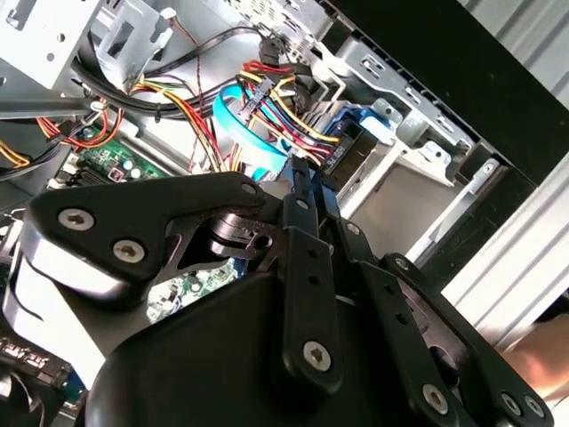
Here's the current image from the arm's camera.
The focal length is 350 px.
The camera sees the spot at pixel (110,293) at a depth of 2.6 inches.
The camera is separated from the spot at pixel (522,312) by 16.0 inches.
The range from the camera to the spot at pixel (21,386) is 12.2 inches.
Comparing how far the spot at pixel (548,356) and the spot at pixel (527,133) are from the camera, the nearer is the spot at pixel (527,133).
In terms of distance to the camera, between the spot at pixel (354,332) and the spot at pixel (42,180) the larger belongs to the spot at pixel (42,180).
